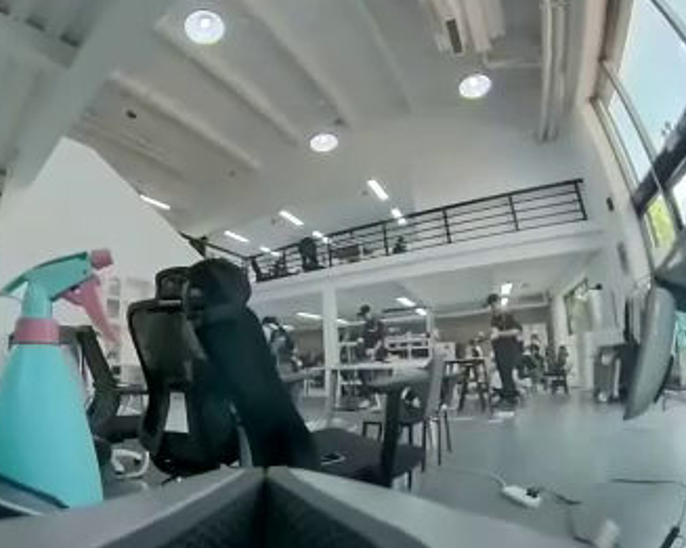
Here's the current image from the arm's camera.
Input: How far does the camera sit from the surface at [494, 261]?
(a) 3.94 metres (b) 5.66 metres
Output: (b)
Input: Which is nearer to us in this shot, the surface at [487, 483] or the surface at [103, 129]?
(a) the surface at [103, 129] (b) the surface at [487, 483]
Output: (b)
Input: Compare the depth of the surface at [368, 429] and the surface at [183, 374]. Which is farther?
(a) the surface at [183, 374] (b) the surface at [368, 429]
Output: (b)
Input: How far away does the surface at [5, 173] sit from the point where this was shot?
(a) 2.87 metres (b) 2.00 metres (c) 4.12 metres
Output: (b)
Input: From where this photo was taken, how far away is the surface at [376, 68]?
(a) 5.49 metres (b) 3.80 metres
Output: (a)
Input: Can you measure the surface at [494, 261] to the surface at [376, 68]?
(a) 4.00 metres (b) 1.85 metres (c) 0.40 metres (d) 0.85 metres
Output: (a)
